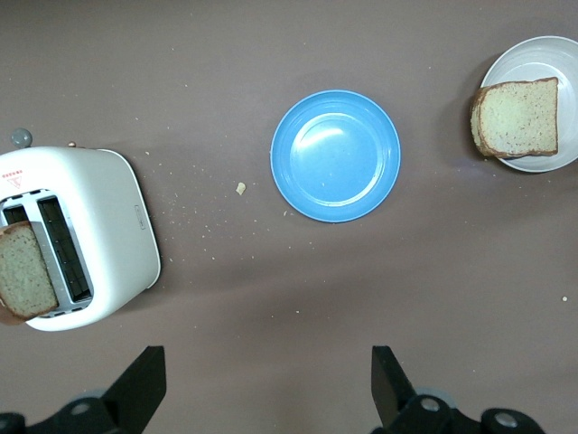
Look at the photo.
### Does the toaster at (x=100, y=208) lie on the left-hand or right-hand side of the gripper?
Left.

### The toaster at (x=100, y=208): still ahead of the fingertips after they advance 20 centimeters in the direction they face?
Yes.

